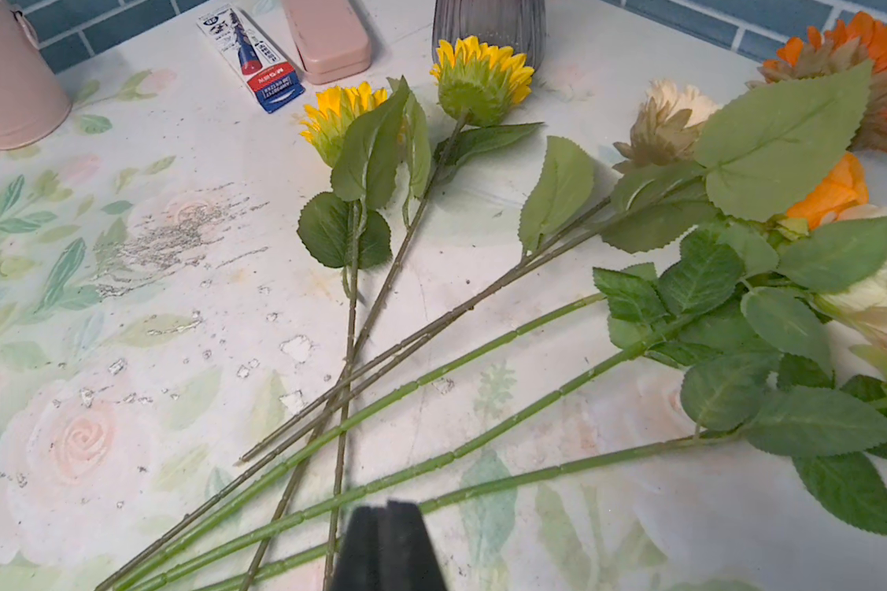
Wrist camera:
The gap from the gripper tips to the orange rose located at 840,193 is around 36.2 cm.
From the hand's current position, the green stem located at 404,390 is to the right.
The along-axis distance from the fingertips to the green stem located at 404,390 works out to 18.0 cm.
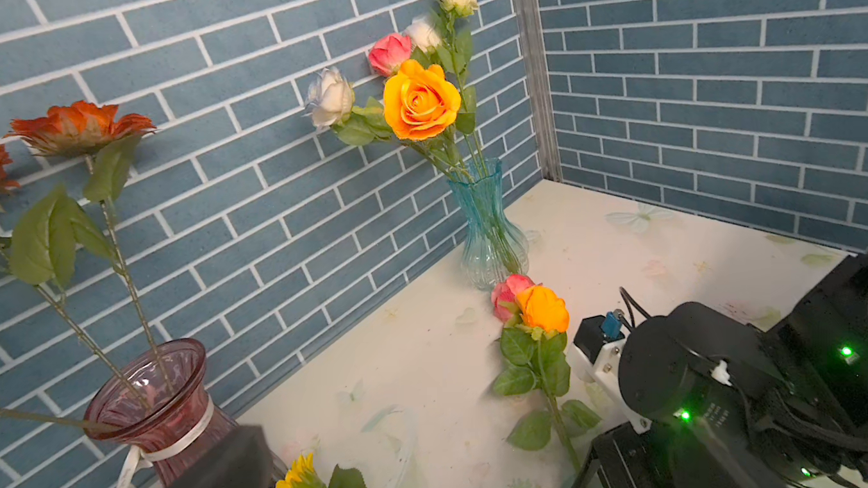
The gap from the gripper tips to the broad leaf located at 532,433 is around 44.8 cm.
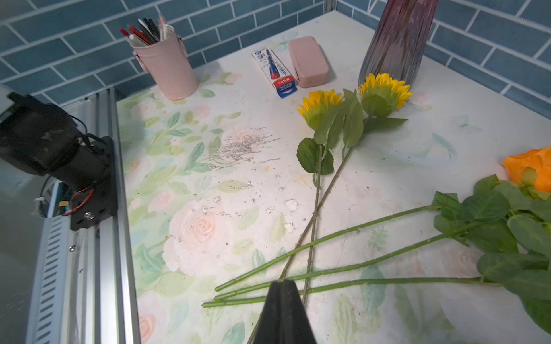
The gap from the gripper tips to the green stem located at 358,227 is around 20.4 cm.
